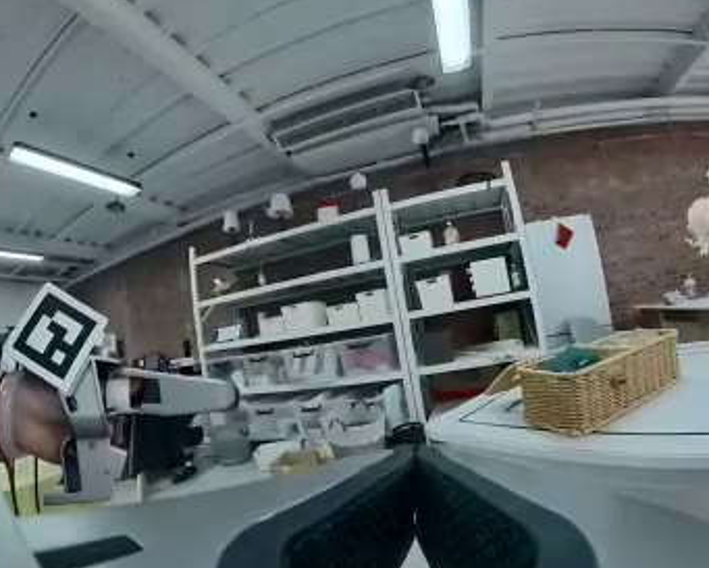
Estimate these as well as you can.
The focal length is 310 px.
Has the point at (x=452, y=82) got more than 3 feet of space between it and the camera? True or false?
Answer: true
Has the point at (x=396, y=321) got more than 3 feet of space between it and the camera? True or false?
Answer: true
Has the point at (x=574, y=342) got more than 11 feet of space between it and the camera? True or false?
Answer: false
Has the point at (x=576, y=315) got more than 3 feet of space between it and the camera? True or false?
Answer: true
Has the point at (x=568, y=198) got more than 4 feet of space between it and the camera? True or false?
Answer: true
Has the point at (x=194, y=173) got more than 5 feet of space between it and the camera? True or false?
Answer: true
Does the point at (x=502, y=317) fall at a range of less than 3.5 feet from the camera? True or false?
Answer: false
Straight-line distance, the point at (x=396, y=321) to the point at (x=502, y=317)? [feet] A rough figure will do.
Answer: ~3 feet
